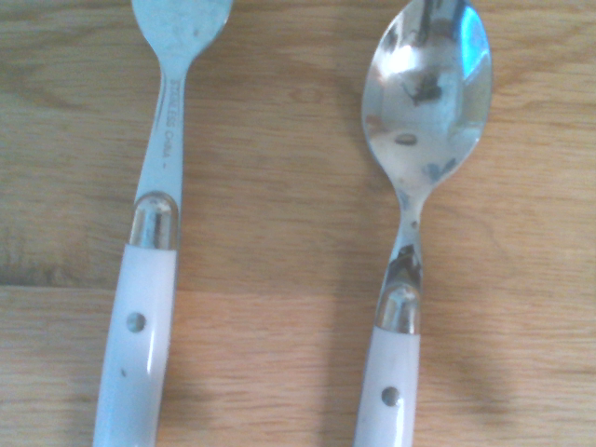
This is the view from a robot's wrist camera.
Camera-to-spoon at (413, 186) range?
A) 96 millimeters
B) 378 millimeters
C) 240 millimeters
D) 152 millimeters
D) 152 millimeters
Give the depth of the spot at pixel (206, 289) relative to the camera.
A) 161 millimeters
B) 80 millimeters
A) 161 millimeters
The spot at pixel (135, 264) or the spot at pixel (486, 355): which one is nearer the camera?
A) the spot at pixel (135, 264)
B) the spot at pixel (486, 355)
A) the spot at pixel (135, 264)
